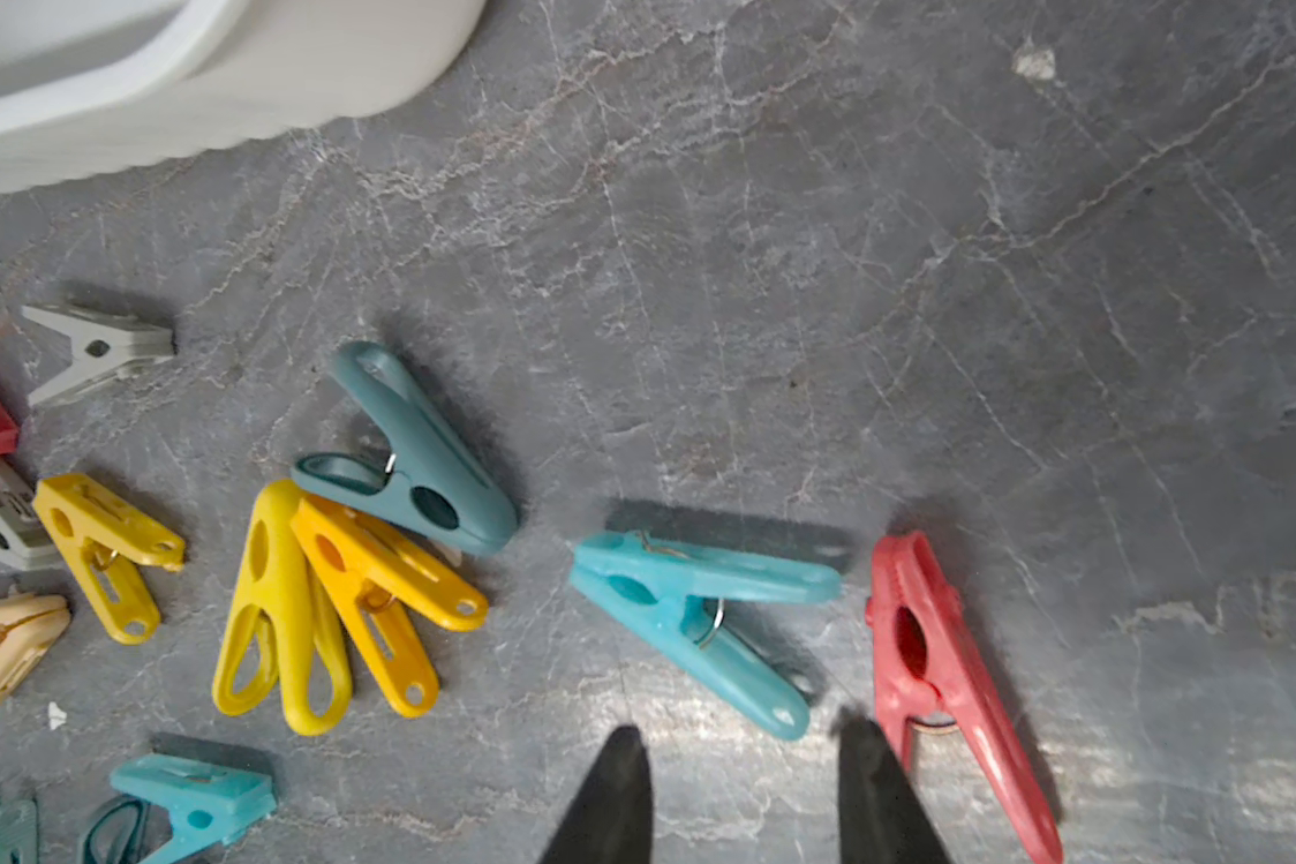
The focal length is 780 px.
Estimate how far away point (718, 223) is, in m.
0.16
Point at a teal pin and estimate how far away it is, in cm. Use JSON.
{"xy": [693, 622], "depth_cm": 15.8}
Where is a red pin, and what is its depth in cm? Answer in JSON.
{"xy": [959, 691], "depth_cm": 13.3}
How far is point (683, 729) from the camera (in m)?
0.17
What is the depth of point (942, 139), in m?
0.14
